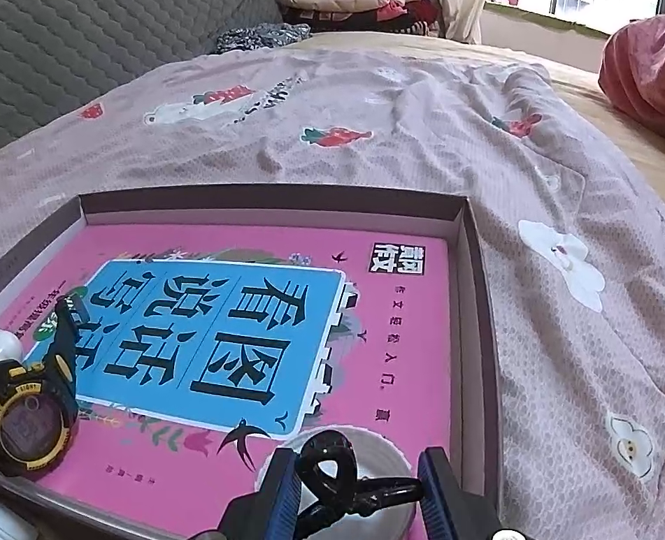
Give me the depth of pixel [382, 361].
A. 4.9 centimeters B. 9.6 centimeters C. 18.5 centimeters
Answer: C. 18.5 centimeters
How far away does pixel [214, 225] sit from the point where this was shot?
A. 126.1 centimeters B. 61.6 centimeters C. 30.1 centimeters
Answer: C. 30.1 centimeters
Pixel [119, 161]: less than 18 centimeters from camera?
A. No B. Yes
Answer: A. No
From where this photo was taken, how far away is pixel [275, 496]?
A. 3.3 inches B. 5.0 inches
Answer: A. 3.3 inches
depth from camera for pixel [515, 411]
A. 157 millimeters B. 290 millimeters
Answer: A. 157 millimeters
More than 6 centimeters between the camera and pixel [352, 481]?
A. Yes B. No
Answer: A. Yes
